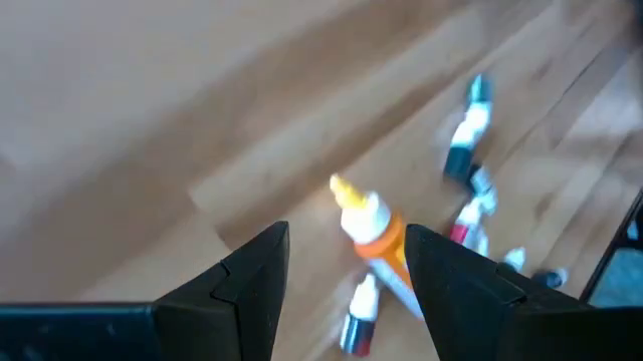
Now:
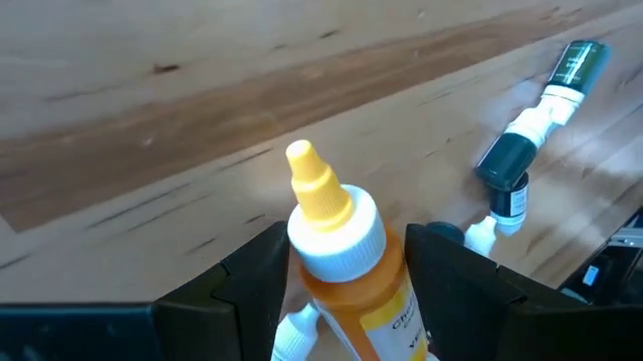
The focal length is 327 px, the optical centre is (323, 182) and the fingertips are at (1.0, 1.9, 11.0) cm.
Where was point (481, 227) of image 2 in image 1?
[470, 207]
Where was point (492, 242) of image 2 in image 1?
[478, 212]
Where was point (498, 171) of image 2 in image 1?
[452, 171]
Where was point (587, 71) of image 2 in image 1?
[482, 92]
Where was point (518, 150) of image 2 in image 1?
[461, 155]
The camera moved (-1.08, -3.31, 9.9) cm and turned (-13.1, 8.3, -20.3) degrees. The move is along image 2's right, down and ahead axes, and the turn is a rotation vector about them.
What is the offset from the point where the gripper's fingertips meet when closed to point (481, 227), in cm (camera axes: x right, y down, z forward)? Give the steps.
Match in image 1: (470, 207)
Lens distortion: small
Corrected for the turn = (470, 207) rotated by (13.1, -8.3, 20.3) degrees = (412, 173)
Parallax in x = 412 - 481 = -69 px
Pixels from centre = 412 - 323 = 89 px
Depth = (focal length · move right - pixels from centre · move ahead) / parallax = (327 · (-1.08) - 89 · 9.9) / (-69) = (-353.16 - 881.1) / (-69) = -1234.26 / (-69) = 17.9 cm
Right of the camera = (x - centre x) · depth / focal length = (481 - 323) · 17.9 / 327 = 8.6 cm
Down from the camera = (y - centre y) · depth / focal length = (227 - 182) · 17.9 / 327 = 2.5 cm
From the fingertips = (right, down, depth) - fingertips = (8.6, 2.5, 17.9) - (1.0, 1.9, 11.0) = (7.6, 0.6, 6.9) cm
Between the fingers? no
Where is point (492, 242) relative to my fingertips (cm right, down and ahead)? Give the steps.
Match in image 1: (478, 212)
Lens distortion: small
Corrected for the turn = (478, 212) rotated by (13.1, -8.3, 20.3) degrees = (417, 180)
Parallax in x = 417 - 492 = -75 px
Pixels from centre = 417 - 323 = 94 px
Depth = (focal length · move right - pixels from centre · move ahead) / parallax = (327 · (-1.08) - 94 · 9.9) / (-75) = (-353.16 - 930.6) / (-75) = -1283.76 / (-75) = 17.1 cm
Right of the camera = (x - centre x) · depth / focal length = (492 - 323) · 17.1 / 327 = 8.8 cm
Down from the camera = (y - centre y) · depth / focal length = (242 - 182) · 17.1 / 327 = 3.1 cm
From the fingertips = (right, down, depth) - fingertips = (8.8, 3.1, 17.1) - (1.0, 1.9, 11.0) = (7.8, 1.2, 6.1) cm
Between the fingers? no
